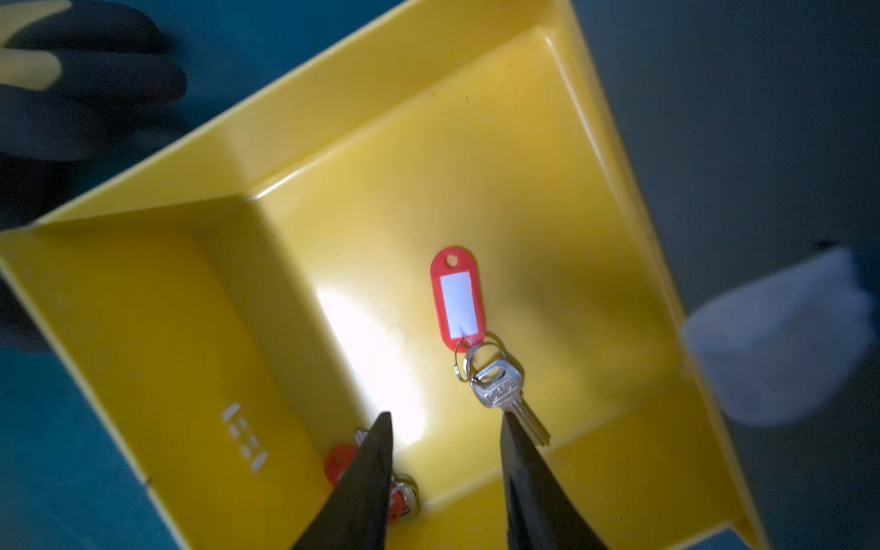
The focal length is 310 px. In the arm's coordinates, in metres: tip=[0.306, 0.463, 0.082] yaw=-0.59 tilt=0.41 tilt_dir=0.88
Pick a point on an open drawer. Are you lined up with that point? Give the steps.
Open drawer: pixel (332, 118)
Where the gripper would land: (434, 364)
Gap right in the image ≈ -0.041 m
Gap up in the image ≈ 0.104 m
Image right, in the arm's axes = (cos(yaw), sin(yaw)) = (cos(-0.59), sin(-0.59)) = (0.831, -0.556)
Image up, in the arm's axes = (-sin(yaw), cos(yaw)) = (0.556, 0.831)
Move = gap right × image right + gap up × image up = -0.041 × (0.831, -0.556) + 0.104 × (0.556, 0.831) = (0.024, 0.109) m
Goal = tip + move = (0.306, 0.463) + (0.024, 0.109) = (0.330, 0.572) m
Distance to move = √(0.024² + 0.109²) = 0.112 m
Lined up (within 0.02 m)? 0.112 ≥ 0.02, so no
